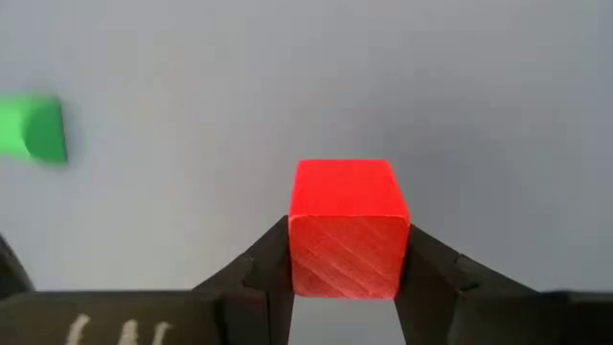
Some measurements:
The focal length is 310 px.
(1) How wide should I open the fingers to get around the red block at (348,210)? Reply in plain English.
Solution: To fit around the red block at (348,210), the fingers should spread 3.0 cm.
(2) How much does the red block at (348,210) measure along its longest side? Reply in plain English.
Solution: Tip to tip, the red block at (348,210) measures about 4.2 cm.
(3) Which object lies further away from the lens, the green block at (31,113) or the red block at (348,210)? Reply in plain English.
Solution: Between the green block at (31,113) and the red block at (348,210), the more distant from the lens is the green block.
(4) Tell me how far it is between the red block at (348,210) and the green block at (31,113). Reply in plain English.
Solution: The segment joining the red block at (348,210) and the green block at (31,113) has a length of 19.4 cm.
